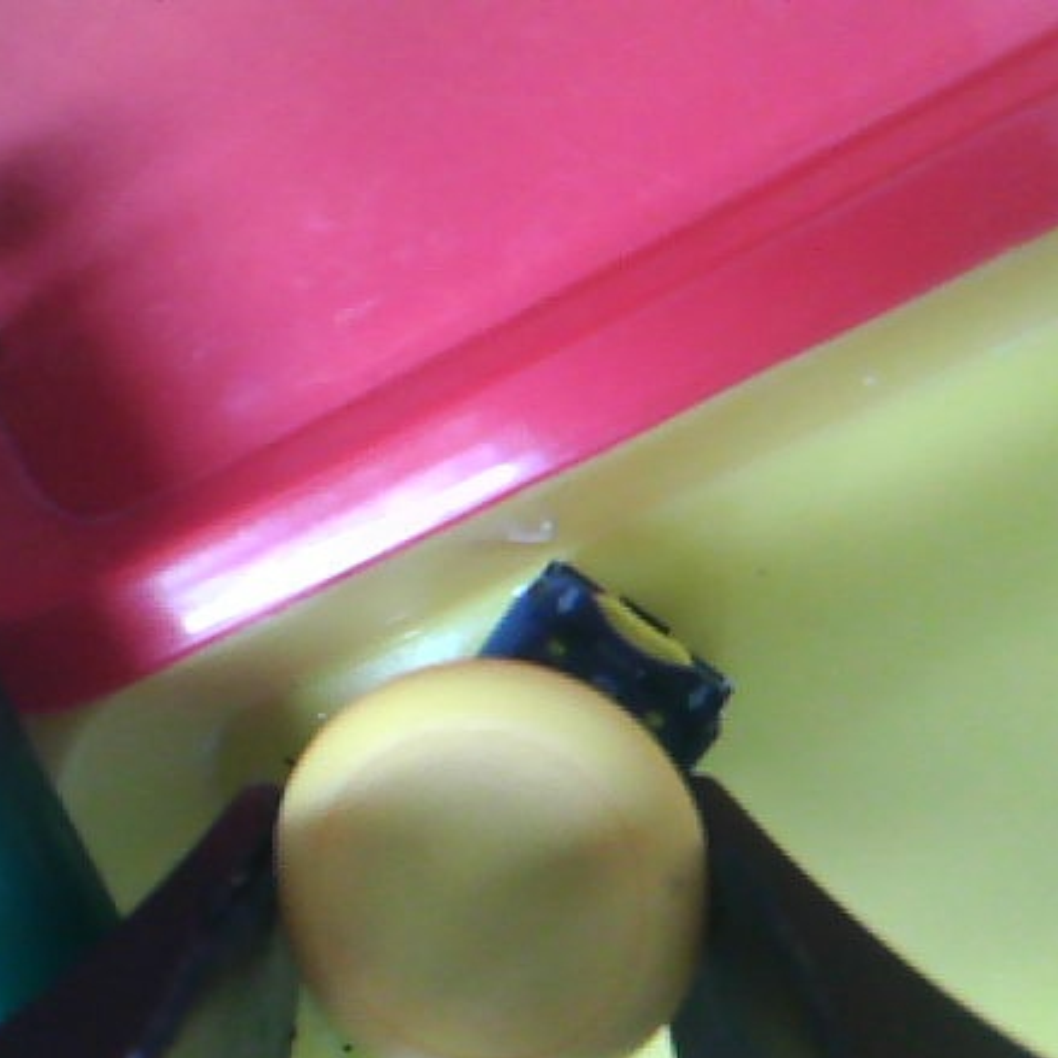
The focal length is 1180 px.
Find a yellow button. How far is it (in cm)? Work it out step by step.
Location: (495, 868)
Edge pixels: (284, 894), (702, 862)
Size in pixels = sqrt((702 - 284)**2 + (894 - 862)**2) = 419 px
True size ~ 3.5 cm
Depth = focal length * true size / size in pixels = 1180 * 3.5 / 419 = 9.9 cm
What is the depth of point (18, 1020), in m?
0.075
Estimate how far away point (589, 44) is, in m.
0.174
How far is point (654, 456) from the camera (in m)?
0.157
